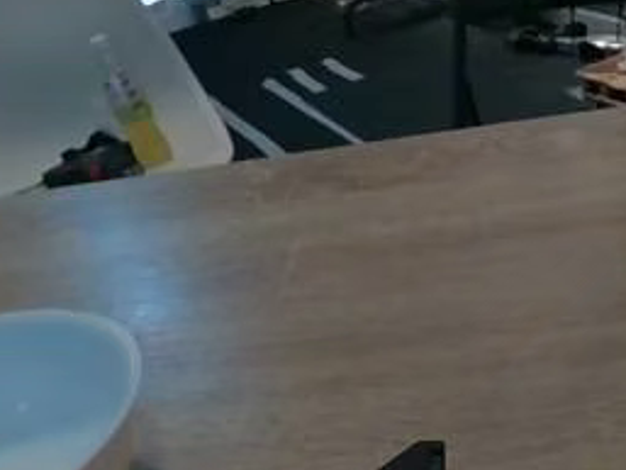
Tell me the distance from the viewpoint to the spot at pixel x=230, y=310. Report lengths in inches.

19.2 in.

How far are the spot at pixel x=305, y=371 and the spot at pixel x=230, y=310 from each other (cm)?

8.3 cm.

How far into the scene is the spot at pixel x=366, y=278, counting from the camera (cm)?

48.4 cm.

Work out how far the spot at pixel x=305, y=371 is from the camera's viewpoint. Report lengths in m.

0.416 m.

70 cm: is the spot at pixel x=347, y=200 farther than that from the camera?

No.

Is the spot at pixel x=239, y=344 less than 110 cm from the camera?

Yes.

